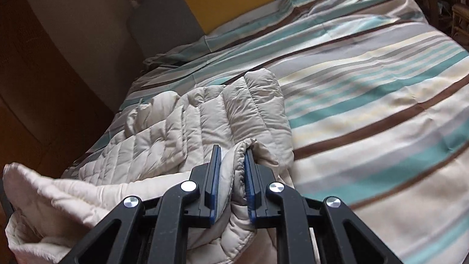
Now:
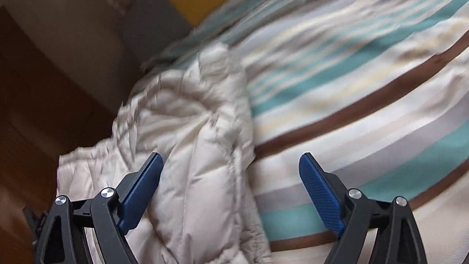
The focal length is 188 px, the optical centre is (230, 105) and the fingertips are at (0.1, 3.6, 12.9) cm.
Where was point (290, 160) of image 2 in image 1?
[318, 162]
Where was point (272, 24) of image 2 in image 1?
[298, 55]
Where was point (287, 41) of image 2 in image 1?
[313, 75]
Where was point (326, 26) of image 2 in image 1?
[345, 69]
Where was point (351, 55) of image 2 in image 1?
[361, 95]
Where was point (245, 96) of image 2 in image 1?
[285, 113]
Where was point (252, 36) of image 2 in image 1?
[278, 61]
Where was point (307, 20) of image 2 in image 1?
[329, 60]
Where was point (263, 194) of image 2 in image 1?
[300, 184]
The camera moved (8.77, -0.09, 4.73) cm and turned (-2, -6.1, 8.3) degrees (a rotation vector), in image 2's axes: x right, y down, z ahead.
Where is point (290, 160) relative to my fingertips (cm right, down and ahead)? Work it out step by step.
In image 1: (318, 162)
Lens distortion: too large to triangulate
Estimated depth ≈ 14.5 cm
Right of the camera ≈ 5.0 cm
Down from the camera ≈ 4.5 cm
Offset = (right, down, depth) − fingertips = (5.0, 4.5, 14.5) − (0.1, 3.6, 12.9) = (4.9, 0.9, 1.6) cm
Between the fingers? maybe
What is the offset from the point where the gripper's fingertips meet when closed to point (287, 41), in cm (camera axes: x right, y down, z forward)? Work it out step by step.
In image 1: (313, 75)
Lens distortion: too large to triangulate
Estimated depth ≈ 23.3 cm
Right of the camera ≈ 7.6 cm
Down from the camera ≈ -8.6 cm
Offset = (right, down, depth) − fingertips = (7.6, -8.6, 23.3) − (0.1, 3.6, 12.9) = (7.5, -12.2, 10.4) cm
Between the fingers? no
